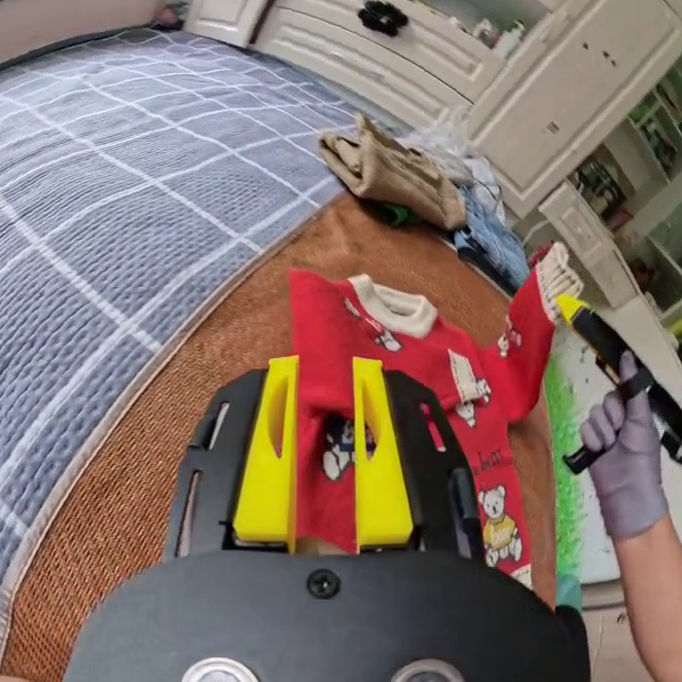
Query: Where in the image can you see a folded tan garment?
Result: x=391, y=167
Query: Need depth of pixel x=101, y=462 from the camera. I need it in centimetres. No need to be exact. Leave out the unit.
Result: 28
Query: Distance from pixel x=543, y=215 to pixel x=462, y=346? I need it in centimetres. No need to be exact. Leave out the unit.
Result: 214
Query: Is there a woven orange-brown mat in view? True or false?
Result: true
